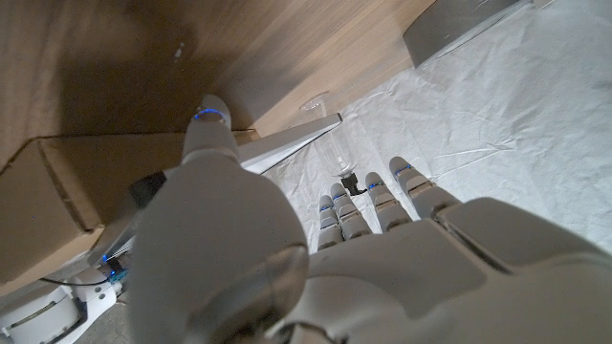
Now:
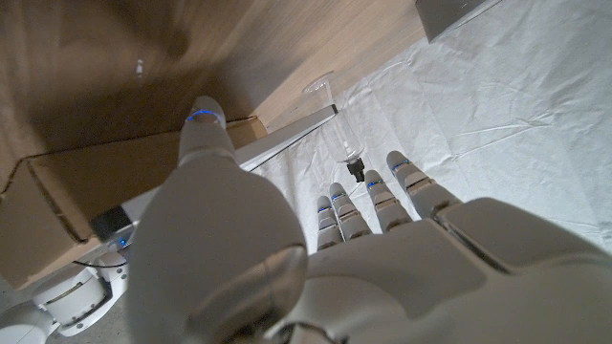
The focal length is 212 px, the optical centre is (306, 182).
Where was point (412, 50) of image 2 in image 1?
[393, 81]
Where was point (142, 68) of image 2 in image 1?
[181, 52]
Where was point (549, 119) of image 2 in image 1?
[512, 144]
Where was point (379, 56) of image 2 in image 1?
[366, 84]
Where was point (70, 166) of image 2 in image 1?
[80, 152]
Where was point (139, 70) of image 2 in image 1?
[178, 54]
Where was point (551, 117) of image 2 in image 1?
[513, 142]
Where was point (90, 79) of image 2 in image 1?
[133, 55]
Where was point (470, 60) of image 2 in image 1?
[443, 92]
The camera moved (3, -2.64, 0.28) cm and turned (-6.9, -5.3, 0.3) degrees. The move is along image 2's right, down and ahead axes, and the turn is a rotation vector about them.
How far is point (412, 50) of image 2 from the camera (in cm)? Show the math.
Match in image 1: (393, 81)
Lens distortion: small, but non-square pixels can throw off triangulation
Estimated depth ≈ 58.8 cm
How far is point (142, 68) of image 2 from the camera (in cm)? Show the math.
Match in image 1: (181, 52)
Lens distortion: small, but non-square pixels can throw off triangulation
Estimated depth ≈ 12.2 cm
